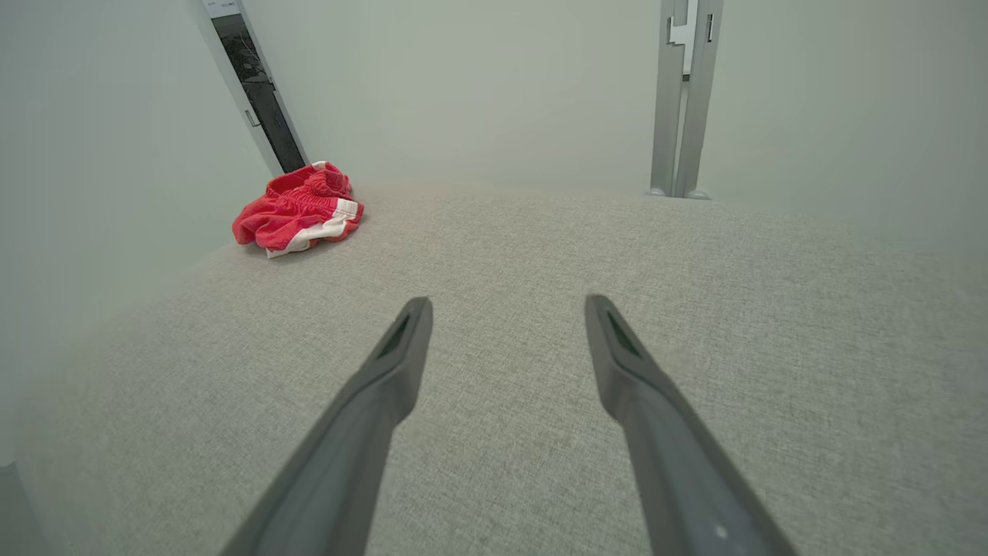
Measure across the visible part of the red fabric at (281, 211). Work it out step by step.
Actual size ≈ 13.5 cm
Endpoints: (238, 241), (341, 172)
Apparent size = √((341 - 238)² + (241 - 172)²) = 124 px
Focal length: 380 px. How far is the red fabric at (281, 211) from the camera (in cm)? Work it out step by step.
Distance = focal length × actual size / apparent size = 380 × 13.5 / 124 = 41.4 cm
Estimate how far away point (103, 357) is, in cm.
32.9
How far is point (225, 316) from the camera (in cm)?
33.2
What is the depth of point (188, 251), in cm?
77.7
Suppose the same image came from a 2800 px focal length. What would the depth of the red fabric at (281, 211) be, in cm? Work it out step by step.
Distance = focal length × actual size / apparent size = 2800 × 13.5 / 124 = 304.8 cm
